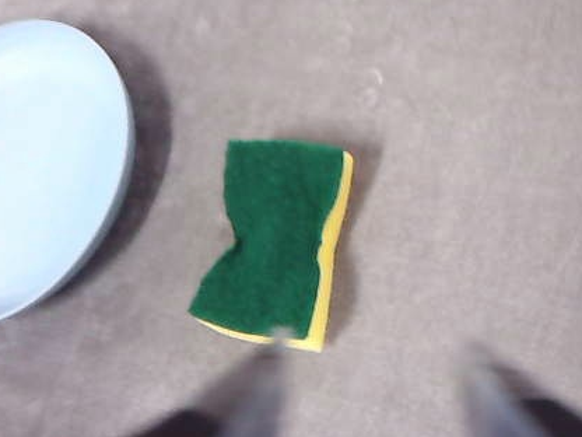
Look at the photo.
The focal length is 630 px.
Is the left half of the image free of the part of the light-blue plate at (25, 125)?
=> no
If this photo were printed as a transparency, would the light-blue plate at (25, 125) appear on the right or left when viewed face-up?
=> left
